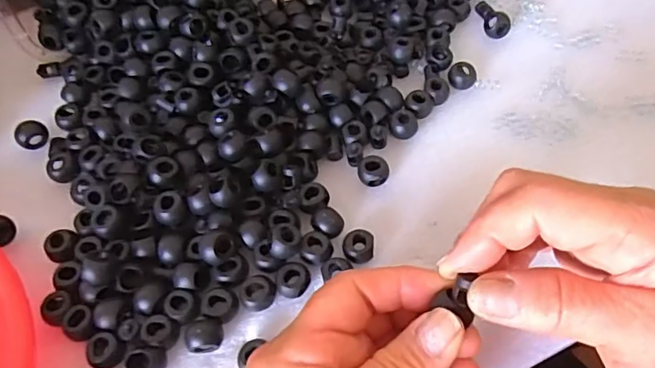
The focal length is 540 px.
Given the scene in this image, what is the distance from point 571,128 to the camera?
12.31 inches

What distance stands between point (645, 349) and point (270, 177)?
194 millimetres

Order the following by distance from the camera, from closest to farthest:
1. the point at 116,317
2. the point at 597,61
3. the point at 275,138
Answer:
the point at 116,317, the point at 275,138, the point at 597,61

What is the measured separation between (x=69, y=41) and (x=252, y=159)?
16.4 centimetres

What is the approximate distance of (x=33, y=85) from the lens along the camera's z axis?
40.1 centimetres

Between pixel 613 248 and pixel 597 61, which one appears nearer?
pixel 613 248

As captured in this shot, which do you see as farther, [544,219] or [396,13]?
[396,13]

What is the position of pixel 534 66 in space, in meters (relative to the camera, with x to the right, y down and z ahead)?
(0.135, -0.076, 0.340)

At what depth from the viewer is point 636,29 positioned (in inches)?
13.79

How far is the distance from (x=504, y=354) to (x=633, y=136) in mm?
156

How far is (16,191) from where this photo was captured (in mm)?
342

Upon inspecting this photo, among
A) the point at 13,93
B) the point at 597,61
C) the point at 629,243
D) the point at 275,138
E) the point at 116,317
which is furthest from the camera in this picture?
the point at 13,93

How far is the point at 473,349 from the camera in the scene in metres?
0.221

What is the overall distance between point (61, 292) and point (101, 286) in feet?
0.075

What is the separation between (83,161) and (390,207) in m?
0.180

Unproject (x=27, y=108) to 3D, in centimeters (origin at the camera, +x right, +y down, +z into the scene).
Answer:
(-20.3, -5.1, 38.7)

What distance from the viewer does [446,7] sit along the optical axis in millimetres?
364

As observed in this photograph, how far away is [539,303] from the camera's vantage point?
19.2 cm

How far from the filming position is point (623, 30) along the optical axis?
0.351 meters

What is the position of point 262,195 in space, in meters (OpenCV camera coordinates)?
(-0.035, 0.006, 0.301)

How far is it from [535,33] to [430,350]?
0.809ft

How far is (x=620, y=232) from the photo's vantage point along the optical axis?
0.175 meters

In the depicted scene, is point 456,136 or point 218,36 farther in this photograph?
point 218,36
